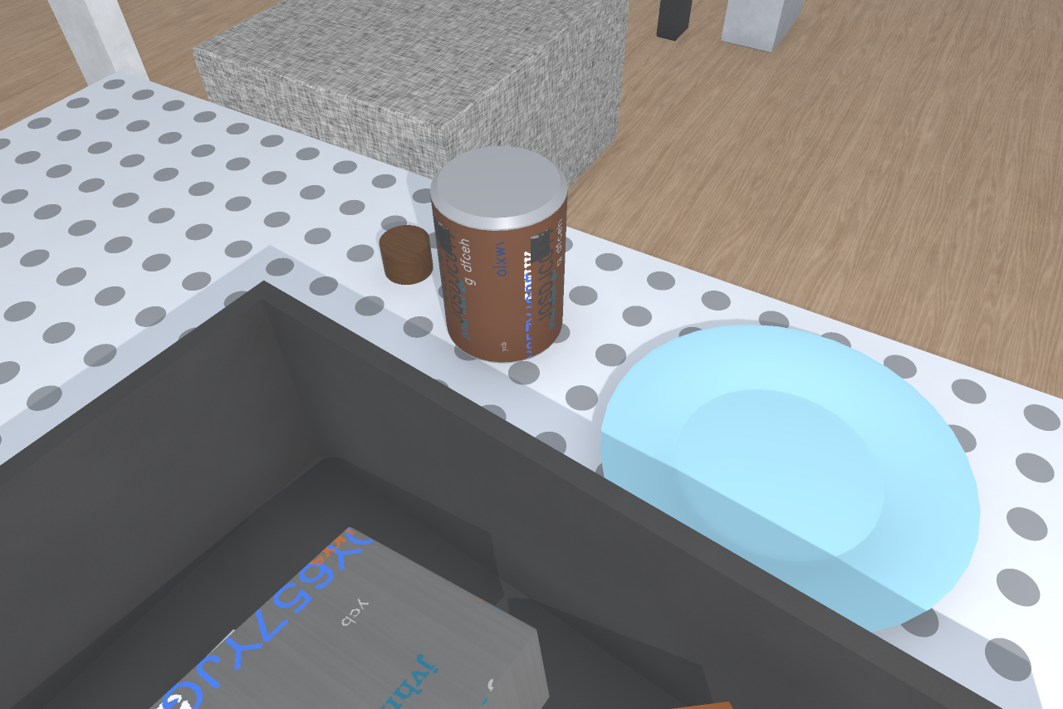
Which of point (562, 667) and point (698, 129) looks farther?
point (698, 129)

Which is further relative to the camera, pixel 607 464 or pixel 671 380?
pixel 671 380

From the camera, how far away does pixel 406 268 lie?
49.3cm

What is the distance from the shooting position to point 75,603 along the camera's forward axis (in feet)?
1.010

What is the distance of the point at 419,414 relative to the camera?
29.6 centimetres

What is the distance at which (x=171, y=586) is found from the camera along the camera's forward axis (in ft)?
1.158

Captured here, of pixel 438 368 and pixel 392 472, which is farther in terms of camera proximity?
pixel 438 368

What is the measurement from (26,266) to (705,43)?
1.946m

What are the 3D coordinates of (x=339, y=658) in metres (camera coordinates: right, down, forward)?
(-0.061, 0.096, 0.234)

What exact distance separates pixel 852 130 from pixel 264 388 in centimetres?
176.4

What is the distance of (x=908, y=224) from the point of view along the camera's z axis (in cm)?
152.5

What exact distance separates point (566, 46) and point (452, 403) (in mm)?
1215

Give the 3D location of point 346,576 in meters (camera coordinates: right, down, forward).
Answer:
(-0.065, 0.078, 0.261)

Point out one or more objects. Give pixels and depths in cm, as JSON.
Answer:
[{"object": "cylinder", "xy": [406, 254], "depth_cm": 48.7}]

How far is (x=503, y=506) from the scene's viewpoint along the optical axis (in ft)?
0.994

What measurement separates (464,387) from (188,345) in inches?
6.85

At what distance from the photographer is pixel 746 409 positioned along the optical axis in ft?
1.394

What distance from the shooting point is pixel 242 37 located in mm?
1294
